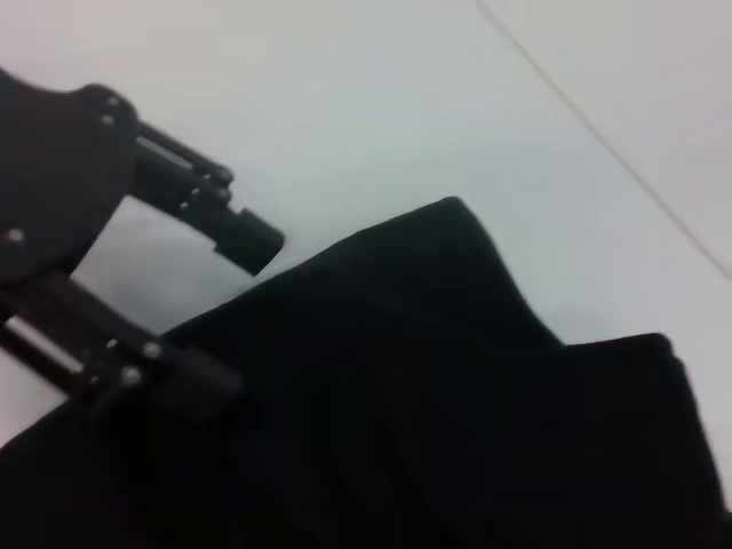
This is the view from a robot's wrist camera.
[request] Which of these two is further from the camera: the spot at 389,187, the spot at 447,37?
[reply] The spot at 447,37.
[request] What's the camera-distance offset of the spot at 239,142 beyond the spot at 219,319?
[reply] Roughly 0.057 meters.
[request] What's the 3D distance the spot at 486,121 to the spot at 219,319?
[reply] Roughly 0.185 meters.
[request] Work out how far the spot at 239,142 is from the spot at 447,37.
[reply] Roughly 0.157 meters.
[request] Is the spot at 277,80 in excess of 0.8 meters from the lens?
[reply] No.
